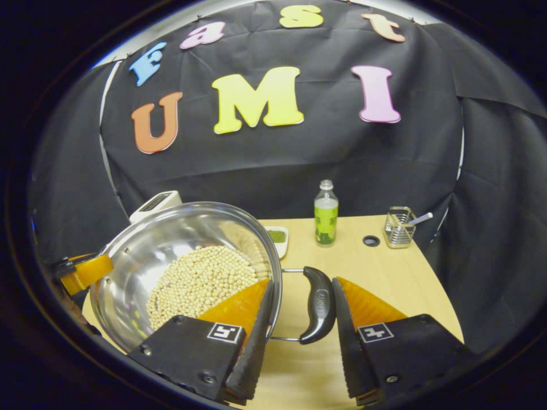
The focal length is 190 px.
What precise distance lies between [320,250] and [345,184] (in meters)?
0.349

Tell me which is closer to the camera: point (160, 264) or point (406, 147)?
point (160, 264)

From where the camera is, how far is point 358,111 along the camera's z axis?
0.547 meters

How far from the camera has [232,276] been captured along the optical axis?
21.1 cm

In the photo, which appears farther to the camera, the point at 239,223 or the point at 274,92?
the point at 274,92

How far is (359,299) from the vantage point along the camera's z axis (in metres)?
0.094

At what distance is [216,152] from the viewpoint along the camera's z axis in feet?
2.330

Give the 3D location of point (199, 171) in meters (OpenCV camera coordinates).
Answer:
(-0.328, -0.168, 0.749)

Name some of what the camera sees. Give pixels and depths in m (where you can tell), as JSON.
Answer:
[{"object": "pot", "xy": [162, 240], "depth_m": 0.251}, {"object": "green-labelled bottle", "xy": [325, 215], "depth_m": 0.457}, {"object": "wire holder", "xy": [400, 228]}]

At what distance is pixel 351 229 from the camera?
559mm

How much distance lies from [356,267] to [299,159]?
481mm

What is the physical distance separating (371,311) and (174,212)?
277 millimetres

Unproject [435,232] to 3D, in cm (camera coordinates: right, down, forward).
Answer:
(88.4, 16.7, 70.8)

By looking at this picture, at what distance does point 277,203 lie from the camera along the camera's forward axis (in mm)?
780

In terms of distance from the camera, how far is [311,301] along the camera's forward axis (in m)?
0.113

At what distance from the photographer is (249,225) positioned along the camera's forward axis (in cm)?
20.9

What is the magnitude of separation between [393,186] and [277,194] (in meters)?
0.500

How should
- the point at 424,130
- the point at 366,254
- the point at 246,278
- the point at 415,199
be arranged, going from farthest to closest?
the point at 415,199 > the point at 424,130 > the point at 366,254 > the point at 246,278
